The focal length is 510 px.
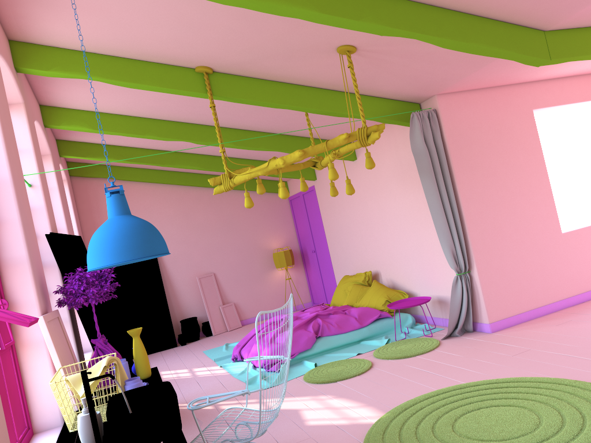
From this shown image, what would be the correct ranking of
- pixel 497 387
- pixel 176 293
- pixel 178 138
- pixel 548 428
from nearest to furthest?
pixel 548 428, pixel 497 387, pixel 178 138, pixel 176 293

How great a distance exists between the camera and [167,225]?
1090 cm

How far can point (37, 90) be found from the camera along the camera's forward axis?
6.36 meters

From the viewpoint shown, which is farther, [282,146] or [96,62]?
[282,146]

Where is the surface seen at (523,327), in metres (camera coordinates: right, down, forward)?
(2.69, 1.18, 6.03)

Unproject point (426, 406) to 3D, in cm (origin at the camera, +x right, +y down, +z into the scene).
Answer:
(107, 146, 416)

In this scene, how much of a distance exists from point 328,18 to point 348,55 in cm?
113

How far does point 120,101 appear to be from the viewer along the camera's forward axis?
21.9ft

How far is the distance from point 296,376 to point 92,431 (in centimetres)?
373

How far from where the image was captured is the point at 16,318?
2.95 meters

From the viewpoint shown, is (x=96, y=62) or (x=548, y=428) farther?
(x=96, y=62)

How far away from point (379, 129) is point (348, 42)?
878mm

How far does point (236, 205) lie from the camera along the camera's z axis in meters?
11.4

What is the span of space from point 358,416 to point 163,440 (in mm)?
2397

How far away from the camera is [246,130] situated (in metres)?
7.80

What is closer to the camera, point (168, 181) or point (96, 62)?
point (96, 62)

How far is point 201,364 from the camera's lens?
26.5ft

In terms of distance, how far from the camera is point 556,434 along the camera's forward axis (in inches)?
128

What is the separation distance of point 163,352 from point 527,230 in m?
6.98

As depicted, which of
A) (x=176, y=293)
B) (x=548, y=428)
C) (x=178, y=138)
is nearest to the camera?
(x=548, y=428)

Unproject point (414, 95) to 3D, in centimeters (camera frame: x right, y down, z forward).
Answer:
(144, -160, 620)

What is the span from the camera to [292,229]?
11.8m

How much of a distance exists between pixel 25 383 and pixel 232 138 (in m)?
4.95
